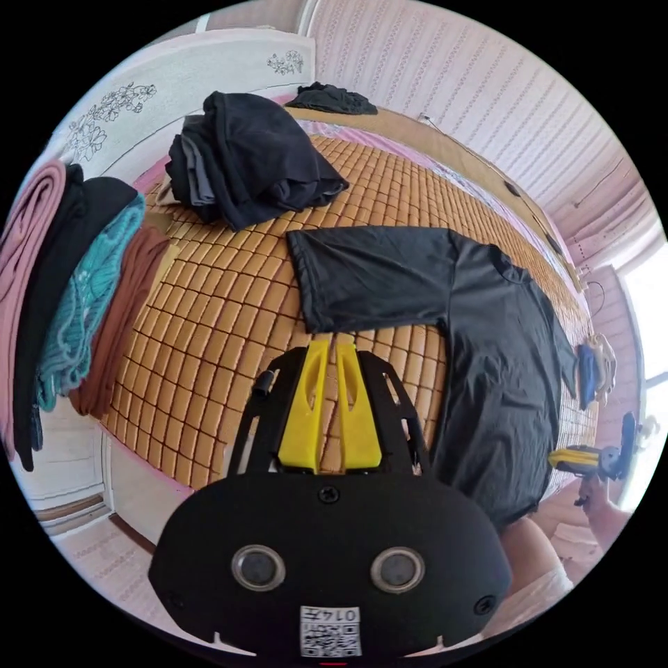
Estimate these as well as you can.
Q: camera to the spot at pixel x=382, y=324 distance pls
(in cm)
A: 25.0 centimeters.
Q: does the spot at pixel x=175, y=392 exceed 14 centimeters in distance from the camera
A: Yes.
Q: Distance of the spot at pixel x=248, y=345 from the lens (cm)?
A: 21.7 centimeters.
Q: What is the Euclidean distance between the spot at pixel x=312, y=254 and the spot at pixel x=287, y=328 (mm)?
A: 114 millimeters.
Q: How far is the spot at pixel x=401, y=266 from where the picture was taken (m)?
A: 0.276 meters.
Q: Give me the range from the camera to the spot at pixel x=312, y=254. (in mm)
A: 260 millimeters.
